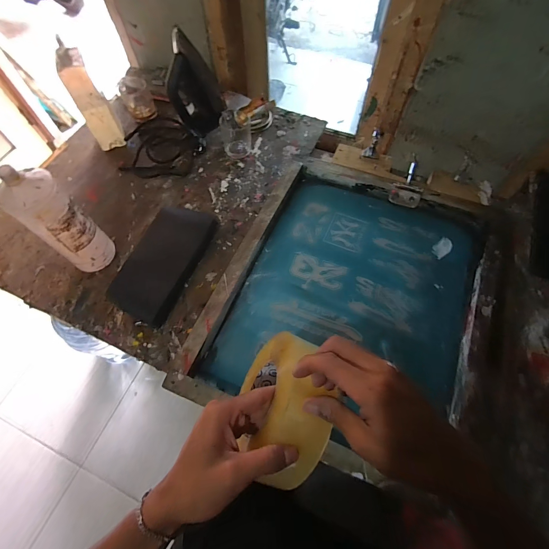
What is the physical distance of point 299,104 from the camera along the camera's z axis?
6.010 feet

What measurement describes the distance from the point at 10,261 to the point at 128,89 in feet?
1.643

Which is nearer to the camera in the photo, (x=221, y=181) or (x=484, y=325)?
(x=484, y=325)

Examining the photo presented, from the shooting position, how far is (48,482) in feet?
3.052

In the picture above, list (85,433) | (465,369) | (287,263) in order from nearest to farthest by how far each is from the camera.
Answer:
(465,369), (287,263), (85,433)

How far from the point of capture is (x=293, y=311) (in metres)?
0.571

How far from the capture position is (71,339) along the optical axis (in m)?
0.889

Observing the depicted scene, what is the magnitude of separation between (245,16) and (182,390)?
0.850 metres

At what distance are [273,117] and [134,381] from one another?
3.213 ft

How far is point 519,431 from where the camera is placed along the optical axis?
18.74 inches

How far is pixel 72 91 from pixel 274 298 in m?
0.592

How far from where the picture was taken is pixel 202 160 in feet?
2.439

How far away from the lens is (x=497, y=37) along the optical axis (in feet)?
1.764

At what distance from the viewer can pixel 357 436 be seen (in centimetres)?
23.9

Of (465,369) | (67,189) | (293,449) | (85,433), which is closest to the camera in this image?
(293,449)

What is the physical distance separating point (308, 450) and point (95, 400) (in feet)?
3.495

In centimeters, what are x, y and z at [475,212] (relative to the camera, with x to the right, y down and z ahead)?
(40.5, -12.4, 61.5)

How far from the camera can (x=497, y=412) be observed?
48.3cm

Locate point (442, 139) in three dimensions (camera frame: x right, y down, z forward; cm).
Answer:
(39.5, -31.6, 71.6)

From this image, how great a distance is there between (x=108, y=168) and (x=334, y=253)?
570mm

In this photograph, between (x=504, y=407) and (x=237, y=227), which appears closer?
(x=504, y=407)

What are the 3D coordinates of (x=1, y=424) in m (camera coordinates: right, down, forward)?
(-0.893, 0.491, 1.000)
